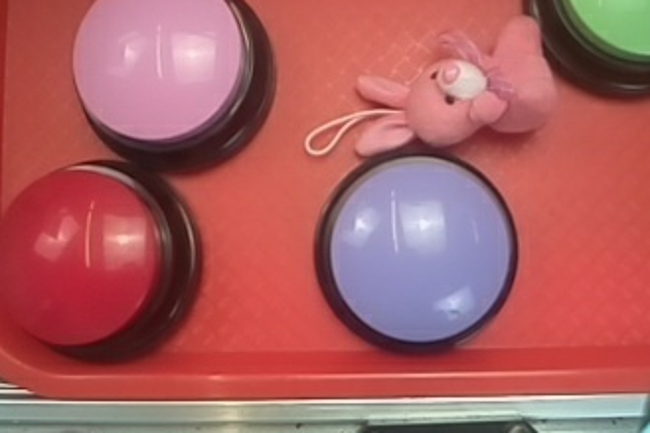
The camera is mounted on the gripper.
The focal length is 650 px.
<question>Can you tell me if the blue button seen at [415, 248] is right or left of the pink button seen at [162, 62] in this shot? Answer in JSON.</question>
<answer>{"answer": "right"}</answer>
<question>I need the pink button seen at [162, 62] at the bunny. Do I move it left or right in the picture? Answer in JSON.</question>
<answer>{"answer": "right"}</answer>
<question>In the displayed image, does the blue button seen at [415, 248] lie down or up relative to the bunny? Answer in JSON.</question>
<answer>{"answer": "down"}</answer>
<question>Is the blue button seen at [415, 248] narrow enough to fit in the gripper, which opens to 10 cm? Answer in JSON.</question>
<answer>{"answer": true}</answer>
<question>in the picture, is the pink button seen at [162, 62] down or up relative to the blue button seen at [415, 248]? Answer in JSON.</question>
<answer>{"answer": "up"}</answer>
